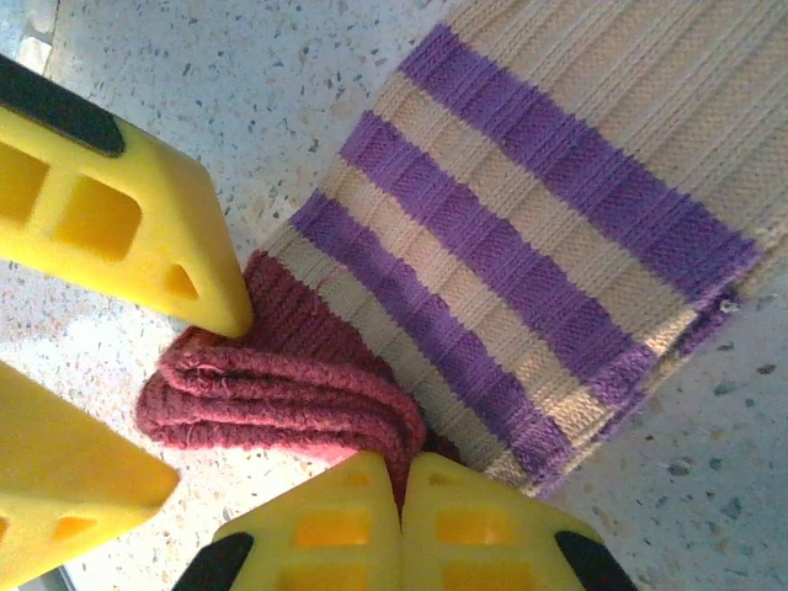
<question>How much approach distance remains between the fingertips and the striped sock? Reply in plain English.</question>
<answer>Something like 2.2 centimeters.</answer>
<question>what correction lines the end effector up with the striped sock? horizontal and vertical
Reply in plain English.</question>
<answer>2.4 centimeters to the right and 4.7 centimeters up in the gripper's own frame.</answer>
